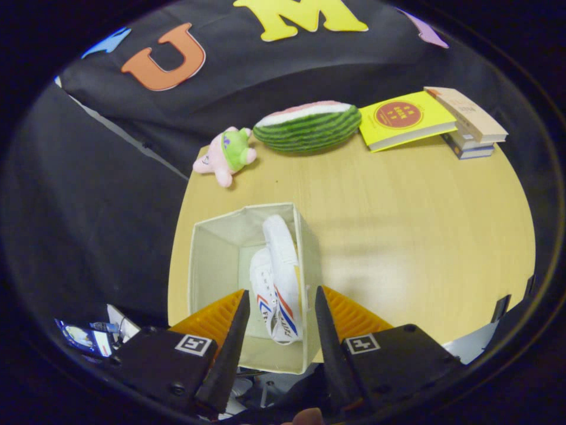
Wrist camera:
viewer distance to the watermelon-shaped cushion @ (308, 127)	42.5 centimeters
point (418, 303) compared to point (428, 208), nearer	Point (418, 303)
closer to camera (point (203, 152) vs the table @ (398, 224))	The table @ (398, 224)
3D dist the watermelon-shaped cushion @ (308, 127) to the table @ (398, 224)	32.8 centimeters
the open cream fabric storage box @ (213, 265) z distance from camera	34.1 centimeters
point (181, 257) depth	54.3 centimeters
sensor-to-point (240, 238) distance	39.6 centimeters
